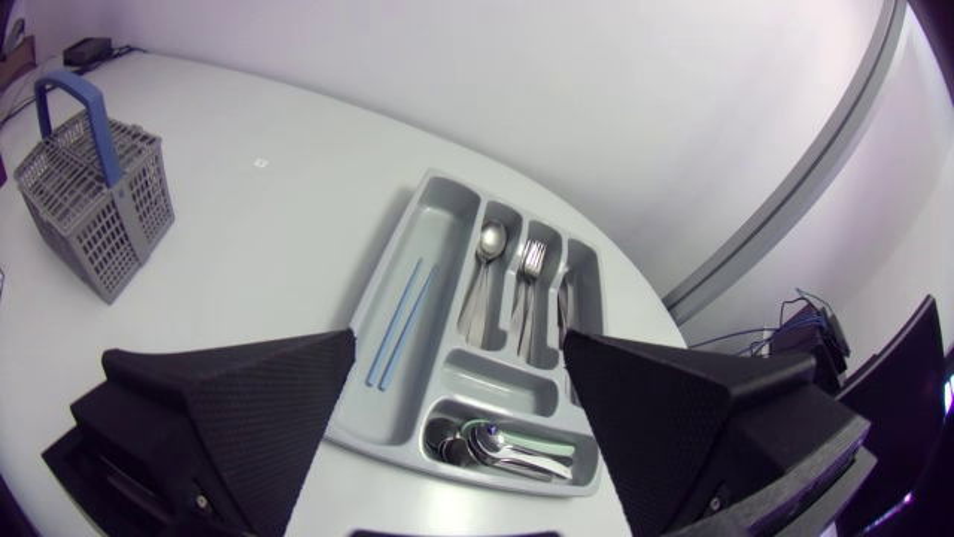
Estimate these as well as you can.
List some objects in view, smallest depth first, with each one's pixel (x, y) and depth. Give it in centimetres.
- metal spoon: [488, 443], 27.9 cm
- gray cutlery tray: [437, 373], 28.6 cm
- metal spoon: [492, 239], 46.9 cm
- metal fork: [529, 269], 47.4 cm

